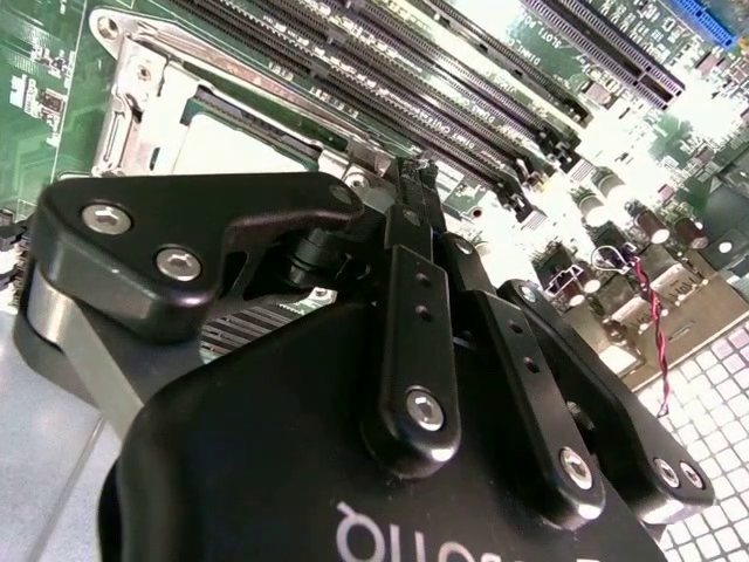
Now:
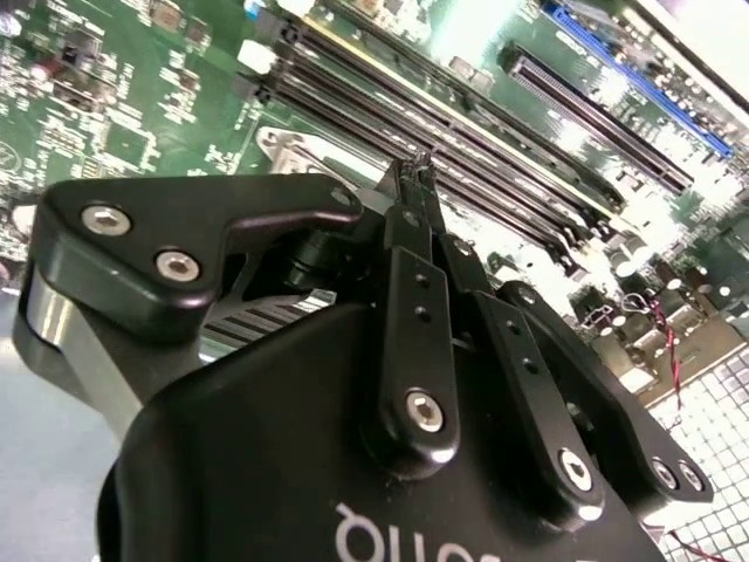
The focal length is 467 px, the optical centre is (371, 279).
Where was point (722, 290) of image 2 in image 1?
[722, 247]
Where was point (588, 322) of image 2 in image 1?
[553, 288]
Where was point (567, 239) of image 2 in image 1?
[519, 174]
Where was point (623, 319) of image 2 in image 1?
[597, 283]
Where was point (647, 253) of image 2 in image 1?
[625, 195]
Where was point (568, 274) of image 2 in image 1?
[520, 219]
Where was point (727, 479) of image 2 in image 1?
[728, 487]
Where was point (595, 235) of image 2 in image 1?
[555, 169]
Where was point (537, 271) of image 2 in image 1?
[487, 221]
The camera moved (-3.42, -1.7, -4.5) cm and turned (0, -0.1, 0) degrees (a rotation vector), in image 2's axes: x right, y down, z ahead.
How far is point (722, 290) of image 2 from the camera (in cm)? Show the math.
Match in image 1: (722, 247)
Lens distortion: small
Without the rotation = (722, 247) rotated by (0, 0.1, 0) degrees = (723, 247)
Parallax in y = 247 - 290 = -43 px
Pixels from centre = 247 - 279 = -32 px
Depth = (focal length × move down - pixels from centre × move ahead) / parallax = (467 × (-1.7) - (-32) × (-4.5)) / (-43) = (-793.9 - 144) / (-43) = -937.9 / (-43) = 21.8 cm
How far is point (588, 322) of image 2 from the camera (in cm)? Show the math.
Match in image 1: (553, 288)
Lens distortion: small
Without the rotation = (553, 288) rotated by (0, 0.1, 0) degrees = (554, 288)
Parallax in x = 554 - 588 = -34 px
Pixels from centre = 554 - 371 = 183 px
Depth = (focal length × move right - pixels from centre × move ahead) / parallax = (467 × (-3.42) - 183 × (-4.5)) / (-34) = (-1597.14 - (-823.5)) / (-34) = -773.64 / (-34) = 22.8 cm
